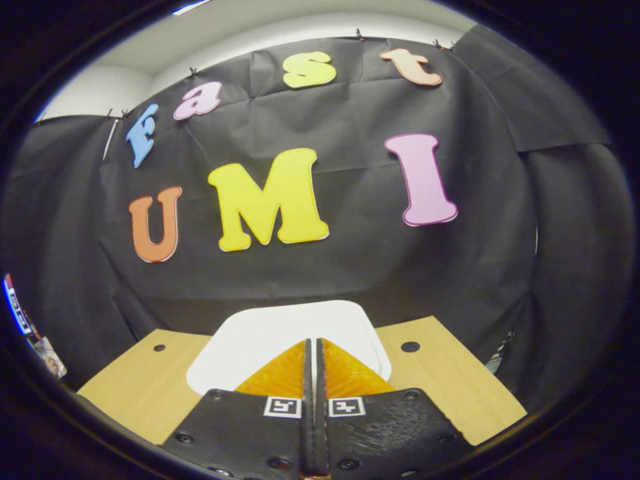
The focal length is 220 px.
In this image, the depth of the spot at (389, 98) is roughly 51.8 centimetres.
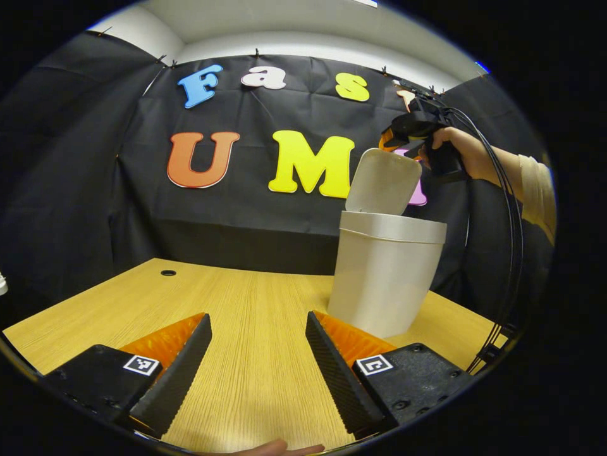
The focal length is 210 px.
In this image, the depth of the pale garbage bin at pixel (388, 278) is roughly 30.2 centimetres.
